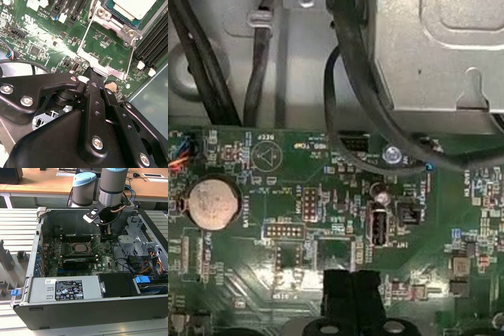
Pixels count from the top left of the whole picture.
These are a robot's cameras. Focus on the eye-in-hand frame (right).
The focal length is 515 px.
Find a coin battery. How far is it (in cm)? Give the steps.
Position in the image: (213, 199)
Endpoints: (194, 222), (233, 182)
Size in pixels = sqrt((233 - 194)^2 + (222 - 182)^2) = 56 px
Real size: about 2.2 cm
Distance = focal length * real size / size in pixels = 515 * 2.2 / 56 = 20.2 cm
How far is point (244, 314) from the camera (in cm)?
20.6
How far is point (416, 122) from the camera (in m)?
0.217
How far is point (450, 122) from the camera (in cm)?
21.9
